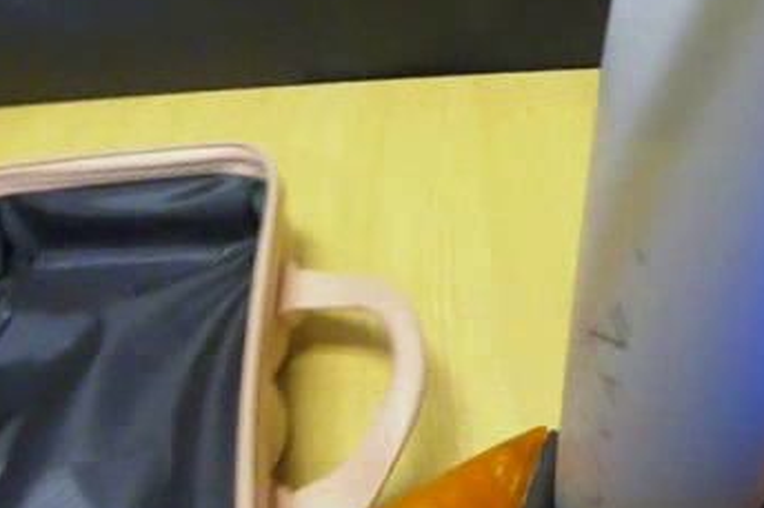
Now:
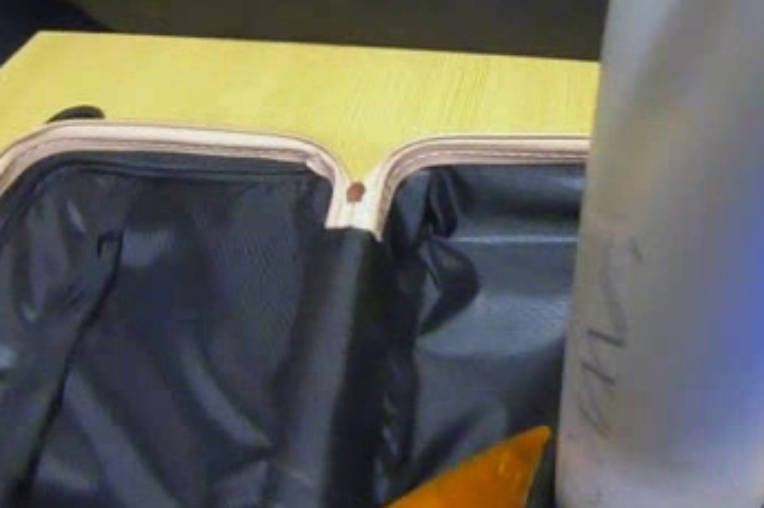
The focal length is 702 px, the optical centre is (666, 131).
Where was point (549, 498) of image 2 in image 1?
on the gripper
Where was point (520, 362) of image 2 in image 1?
[33, 380]
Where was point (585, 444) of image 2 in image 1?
on the gripper
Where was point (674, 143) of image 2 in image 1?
moved
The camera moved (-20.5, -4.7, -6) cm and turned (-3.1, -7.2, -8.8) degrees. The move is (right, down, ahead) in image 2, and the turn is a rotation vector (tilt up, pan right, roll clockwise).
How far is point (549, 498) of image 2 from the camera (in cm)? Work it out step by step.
Same point in image 1: it moves with the camera, so can't triangulate
Depth ≈ 11.6 cm
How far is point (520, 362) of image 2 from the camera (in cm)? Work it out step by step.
Same point in image 1: (33, 380)
Lens distortion: too large to triangulate
Depth ≈ 29.8 cm
